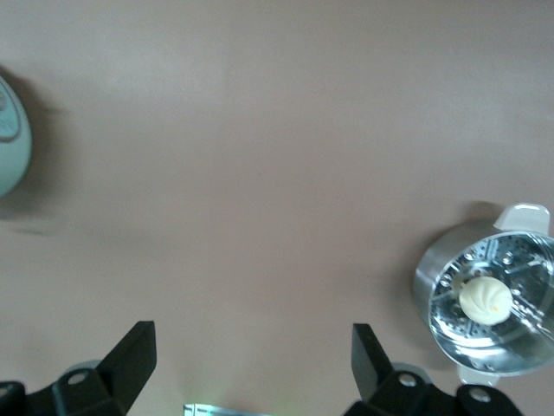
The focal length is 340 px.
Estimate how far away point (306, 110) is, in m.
0.534
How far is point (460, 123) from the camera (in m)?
0.525
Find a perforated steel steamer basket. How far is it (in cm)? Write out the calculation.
Location: (511, 250)
Edge pixels: (470, 223), (523, 373)
Size in the image = sqrt((523 - 470)^2 + (373 - 223)^2) = 159 px
Actual size ≈ 25.9 cm
Depth = focal length * actual size / size in the image = 340 * 25.9 / 159 = 55.4 cm
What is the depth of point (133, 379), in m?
0.127
